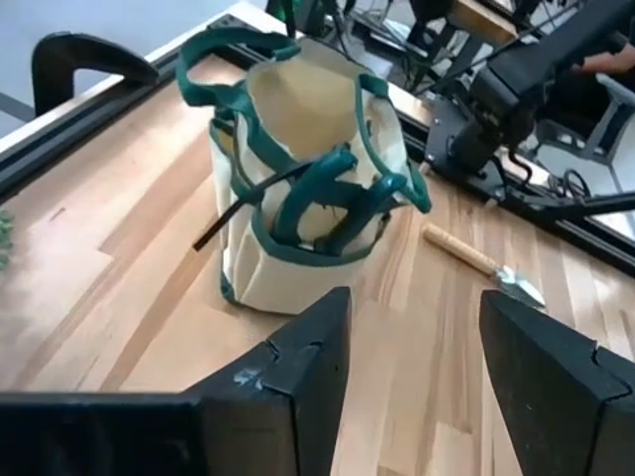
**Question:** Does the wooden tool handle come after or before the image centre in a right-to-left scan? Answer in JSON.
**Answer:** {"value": "before"}

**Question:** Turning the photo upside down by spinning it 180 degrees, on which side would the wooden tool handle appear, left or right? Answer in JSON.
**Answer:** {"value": "left"}

